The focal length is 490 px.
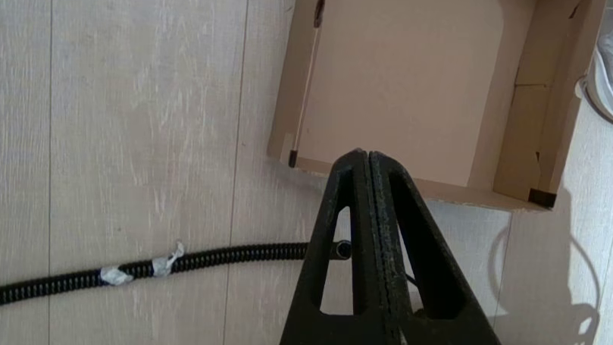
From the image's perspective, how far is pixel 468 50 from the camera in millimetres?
687

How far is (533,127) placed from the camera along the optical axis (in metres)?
0.659

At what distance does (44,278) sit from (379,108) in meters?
0.470

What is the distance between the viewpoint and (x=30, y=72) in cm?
56.6

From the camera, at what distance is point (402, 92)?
672 mm

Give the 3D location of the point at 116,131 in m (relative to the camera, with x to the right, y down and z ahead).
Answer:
(-0.228, -0.048, 0.598)

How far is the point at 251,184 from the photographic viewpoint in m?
0.647

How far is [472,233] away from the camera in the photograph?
0.735 m

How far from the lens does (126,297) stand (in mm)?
628

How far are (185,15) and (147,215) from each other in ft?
0.812

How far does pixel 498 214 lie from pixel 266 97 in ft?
1.289

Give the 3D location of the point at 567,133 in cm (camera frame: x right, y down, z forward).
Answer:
(31.9, -4.7, 59.9)

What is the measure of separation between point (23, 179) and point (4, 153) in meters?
0.035

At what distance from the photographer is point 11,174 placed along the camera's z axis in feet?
1.891

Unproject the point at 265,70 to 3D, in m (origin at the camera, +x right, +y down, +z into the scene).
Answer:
(-0.053, -0.127, 0.630)

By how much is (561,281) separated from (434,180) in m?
0.301

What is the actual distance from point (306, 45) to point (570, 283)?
23.60 inches

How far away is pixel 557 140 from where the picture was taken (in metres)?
0.610
